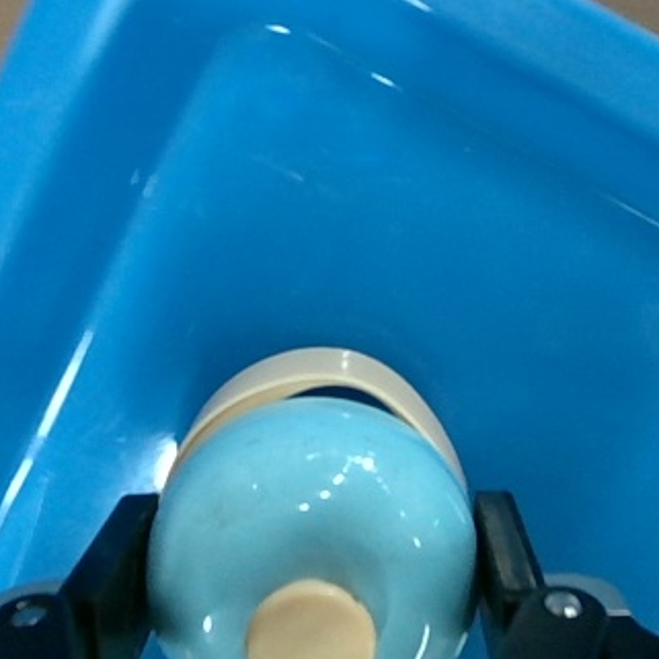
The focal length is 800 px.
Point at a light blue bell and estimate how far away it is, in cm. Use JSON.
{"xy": [311, 532], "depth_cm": 12.4}
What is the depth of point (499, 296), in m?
0.161
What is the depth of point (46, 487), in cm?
17.0
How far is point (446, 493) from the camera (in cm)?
13.5
